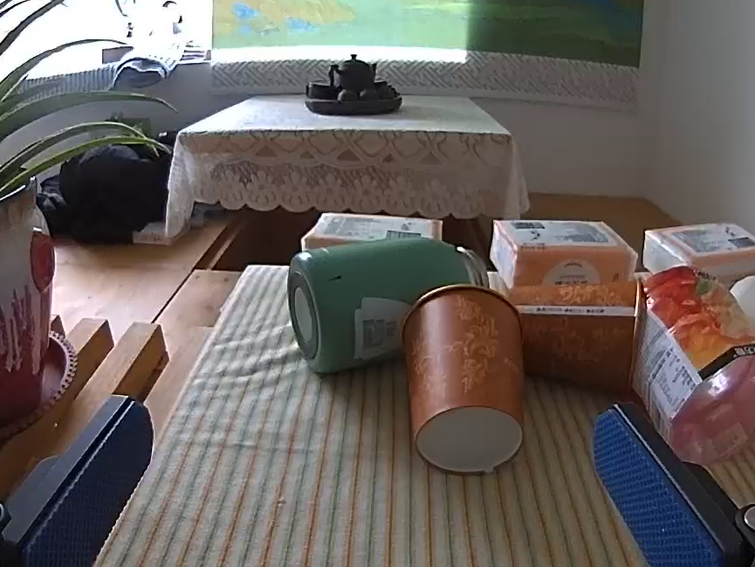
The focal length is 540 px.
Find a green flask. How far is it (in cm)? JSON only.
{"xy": [361, 302], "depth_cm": 31.3}
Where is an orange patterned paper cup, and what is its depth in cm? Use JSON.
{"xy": [463, 376], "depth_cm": 25.3}
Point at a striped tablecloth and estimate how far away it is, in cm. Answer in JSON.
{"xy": [328, 563], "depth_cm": 20.6}
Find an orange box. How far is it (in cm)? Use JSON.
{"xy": [580, 333], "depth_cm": 30.4}
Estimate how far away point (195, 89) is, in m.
1.746
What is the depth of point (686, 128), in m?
1.548
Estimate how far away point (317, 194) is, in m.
1.142
